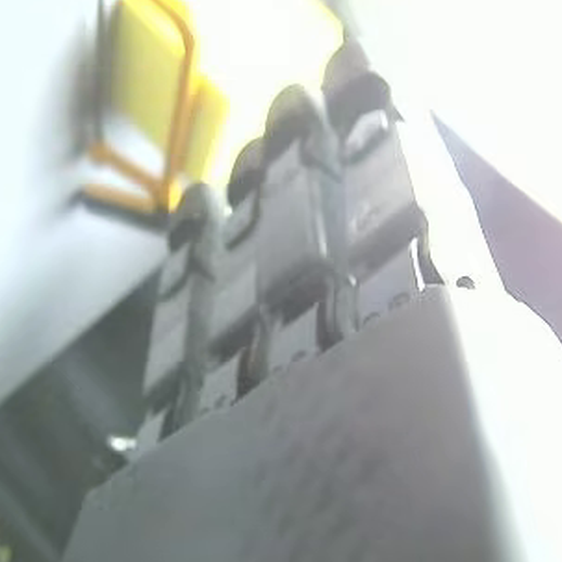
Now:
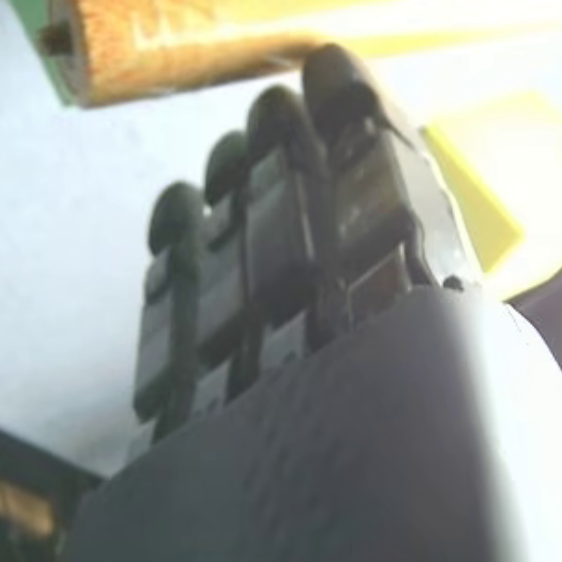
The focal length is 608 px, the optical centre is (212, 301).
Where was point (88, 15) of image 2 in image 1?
out of view
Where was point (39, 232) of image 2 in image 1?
out of view
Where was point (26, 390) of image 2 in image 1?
out of view
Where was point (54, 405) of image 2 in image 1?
out of view
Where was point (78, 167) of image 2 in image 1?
out of view
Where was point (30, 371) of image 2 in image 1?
out of view
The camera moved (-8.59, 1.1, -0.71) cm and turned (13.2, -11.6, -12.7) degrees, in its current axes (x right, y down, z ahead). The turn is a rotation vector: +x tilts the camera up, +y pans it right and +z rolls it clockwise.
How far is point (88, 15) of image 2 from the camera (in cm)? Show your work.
Same point in image 1: out of view, so can't triangulate
Depth ≈ 12.8 cm
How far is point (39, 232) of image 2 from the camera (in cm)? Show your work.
Same point in image 1: out of view, so can't triangulate
Depth ≈ 30.3 cm
